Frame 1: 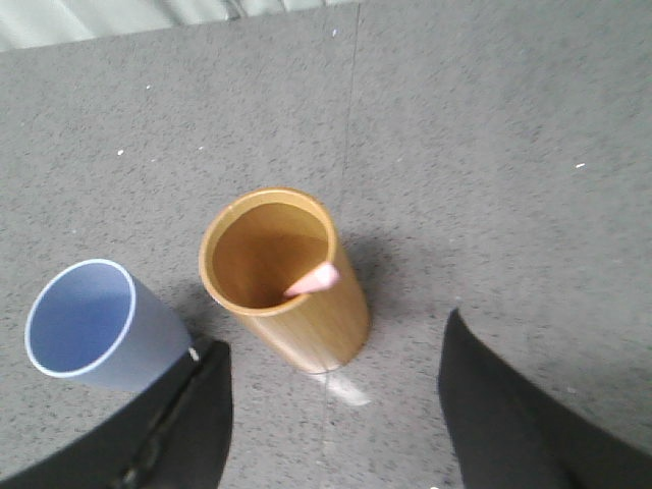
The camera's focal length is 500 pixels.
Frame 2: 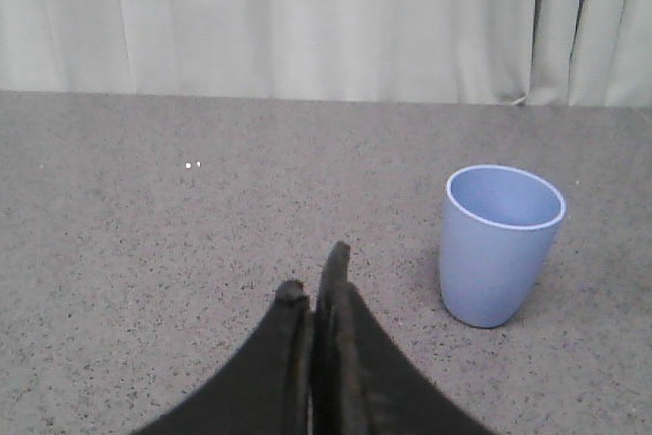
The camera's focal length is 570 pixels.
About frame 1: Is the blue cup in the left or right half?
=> left
